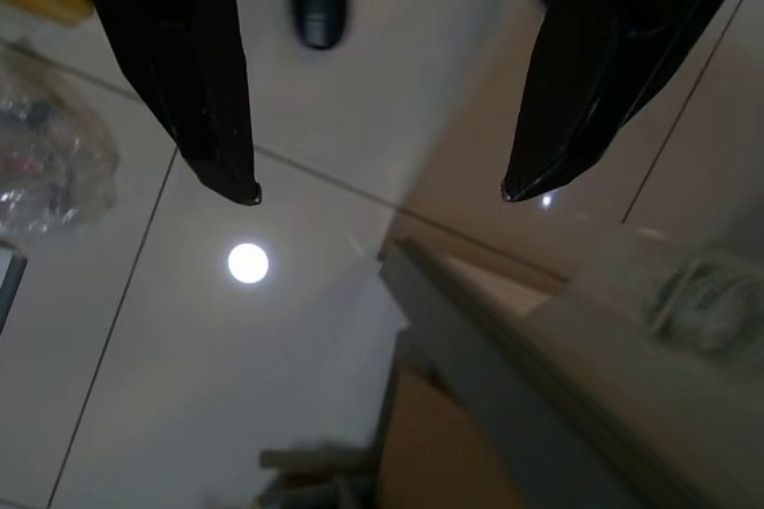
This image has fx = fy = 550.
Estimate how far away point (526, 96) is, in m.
0.10
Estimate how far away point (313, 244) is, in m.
0.73
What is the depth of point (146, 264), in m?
0.71
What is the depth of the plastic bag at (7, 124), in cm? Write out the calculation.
Physical span ≈ 20.7 cm
Edges: (7, 54), (7, 234)
Span in the image = 234 - 54 = 180 px
Depth = focal length · physical span / span in the image = 550 · 20.7 / 180 = 63.2 cm
